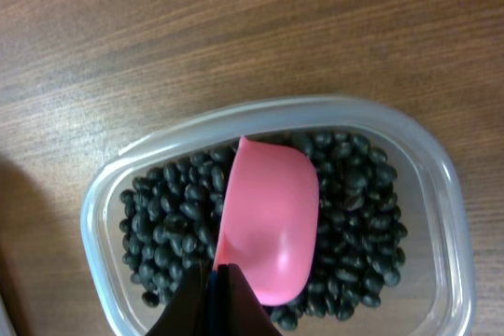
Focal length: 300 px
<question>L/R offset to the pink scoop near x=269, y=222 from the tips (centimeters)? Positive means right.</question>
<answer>2</answer>
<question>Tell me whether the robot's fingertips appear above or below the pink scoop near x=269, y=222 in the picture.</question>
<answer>below</answer>
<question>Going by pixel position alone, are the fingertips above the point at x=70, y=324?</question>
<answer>yes</answer>
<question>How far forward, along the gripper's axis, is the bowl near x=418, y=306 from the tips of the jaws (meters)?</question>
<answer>0.06</answer>
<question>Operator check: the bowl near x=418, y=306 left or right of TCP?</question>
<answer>right</answer>
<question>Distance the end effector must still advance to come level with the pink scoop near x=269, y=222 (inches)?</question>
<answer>1</answer>
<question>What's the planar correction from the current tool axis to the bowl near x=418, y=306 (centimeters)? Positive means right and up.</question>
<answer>(12, -8)</answer>
